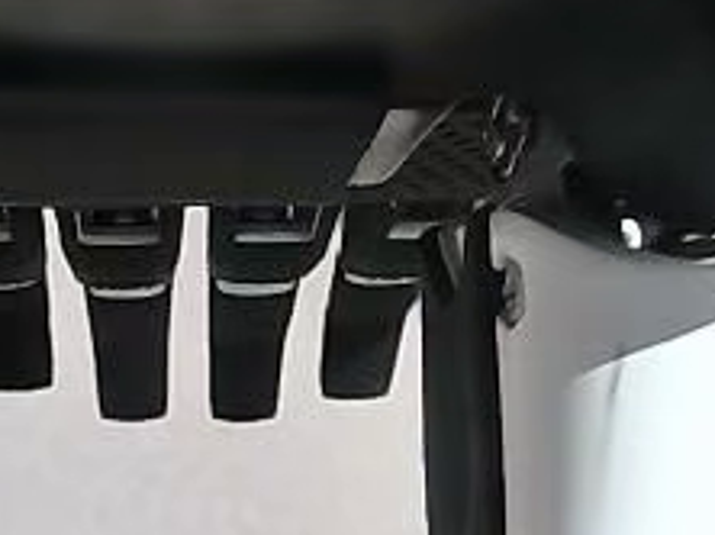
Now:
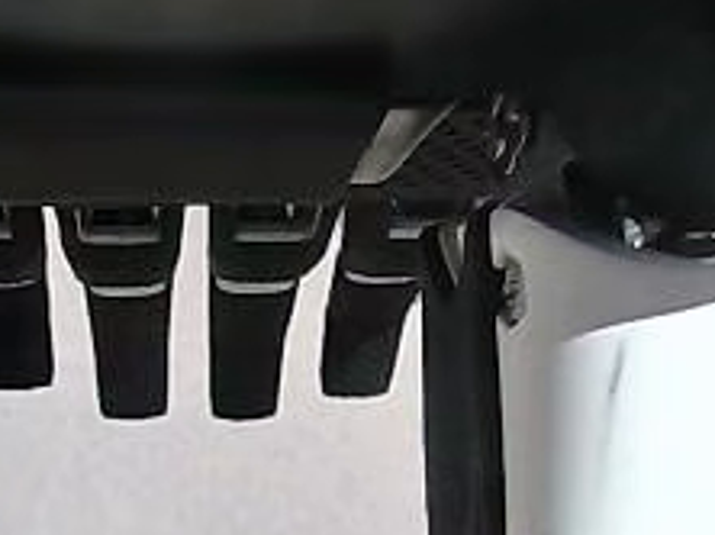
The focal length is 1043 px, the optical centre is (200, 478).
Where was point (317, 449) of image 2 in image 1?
out of view
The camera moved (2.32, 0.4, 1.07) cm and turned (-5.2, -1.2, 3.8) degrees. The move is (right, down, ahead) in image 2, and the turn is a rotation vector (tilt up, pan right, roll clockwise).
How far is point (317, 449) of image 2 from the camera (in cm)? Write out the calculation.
Match in image 1: out of view, so can't triangulate
Depth: about 70.0 cm
